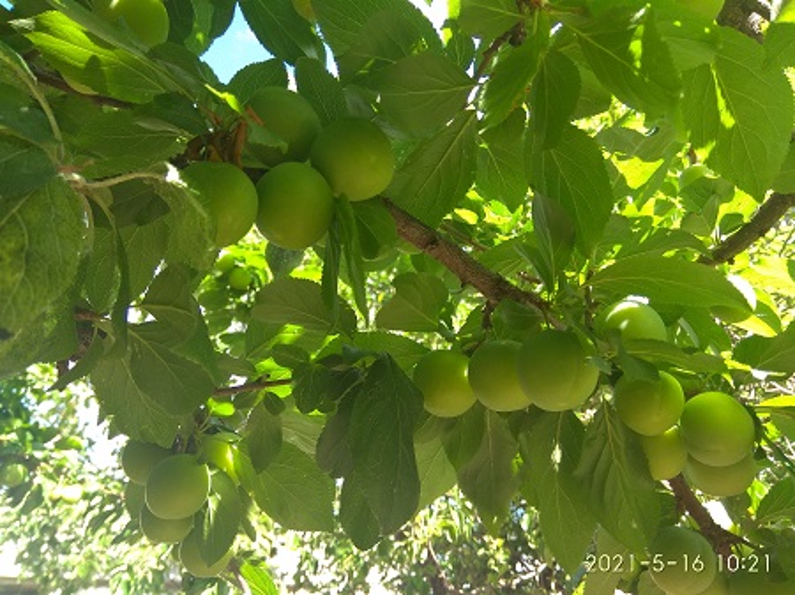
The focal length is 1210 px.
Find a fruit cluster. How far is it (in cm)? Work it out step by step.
Pixel: (292, 172)
Edge pixels: (205, 205), (386, 136)
Apparent span = sqrt((386 - 205)^2 + (205 - 136)^2) = 194 px
True span: about 6.9 cm
Distance from the camera = focal length * true span / apparent span = 1210 * 6.9 / 194 = 43.0 cm
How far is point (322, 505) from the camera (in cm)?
64.0
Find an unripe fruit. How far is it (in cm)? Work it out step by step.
Pixel: (294, 205)
Edge pixels: (290, 163), (297, 249)
Apparent span = sqrt((297 - 290)^2 + (249 - 163)^2) = 86 px
True span: about 3.1 cm
Distance from the camera = focal length * true span / apparent span = 1210 * 3.1 / 86 = 43.6 cm
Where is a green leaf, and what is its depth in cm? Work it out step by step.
Pixel: (387, 444)
Edge pixels: (382, 355), (391, 532)
Apparent span = sqrt((391 - 382)^2 + (532 - 355)^2) = 177 px
True span: about 7.4 cm
Distance from the camera = focal length * true span / apparent span = 1210 * 7.4 / 177 = 50.6 cm
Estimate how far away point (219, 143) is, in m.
0.432
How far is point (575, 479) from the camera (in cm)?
53.6
